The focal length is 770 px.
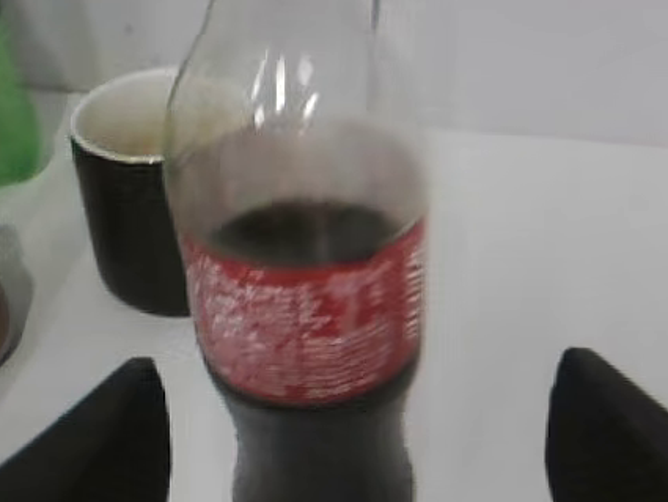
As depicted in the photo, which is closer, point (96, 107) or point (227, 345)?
point (227, 345)

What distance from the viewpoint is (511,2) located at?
1.387ft

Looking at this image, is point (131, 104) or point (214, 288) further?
point (131, 104)

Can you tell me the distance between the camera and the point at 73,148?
0.33 metres

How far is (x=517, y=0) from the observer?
0.42 m

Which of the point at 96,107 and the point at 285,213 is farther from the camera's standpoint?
the point at 96,107

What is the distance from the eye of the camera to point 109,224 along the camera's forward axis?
0.34 m

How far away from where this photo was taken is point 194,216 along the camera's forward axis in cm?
16.7

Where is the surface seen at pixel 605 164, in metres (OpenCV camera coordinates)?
(0.156, -0.049, 0.436)

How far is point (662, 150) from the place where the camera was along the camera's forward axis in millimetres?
447

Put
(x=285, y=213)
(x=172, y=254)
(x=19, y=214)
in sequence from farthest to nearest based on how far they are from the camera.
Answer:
1. (x=19, y=214)
2. (x=172, y=254)
3. (x=285, y=213)

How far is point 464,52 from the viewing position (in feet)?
1.47

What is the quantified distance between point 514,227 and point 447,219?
3.5 centimetres

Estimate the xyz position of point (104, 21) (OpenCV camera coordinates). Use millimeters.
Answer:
(-143, -143, 492)

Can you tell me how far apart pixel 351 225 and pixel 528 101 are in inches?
12.78

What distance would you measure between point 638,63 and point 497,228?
0.426ft

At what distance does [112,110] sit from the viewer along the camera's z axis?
0.35 metres

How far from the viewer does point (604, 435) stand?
0.316 ft

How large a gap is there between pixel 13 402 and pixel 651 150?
36.1 centimetres

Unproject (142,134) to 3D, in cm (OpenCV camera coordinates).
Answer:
(-8.8, -5.3, 35.9)

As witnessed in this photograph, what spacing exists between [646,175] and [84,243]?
1.005 ft

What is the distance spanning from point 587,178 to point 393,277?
28.9 centimetres

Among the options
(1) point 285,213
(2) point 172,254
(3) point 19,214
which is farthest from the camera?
(3) point 19,214
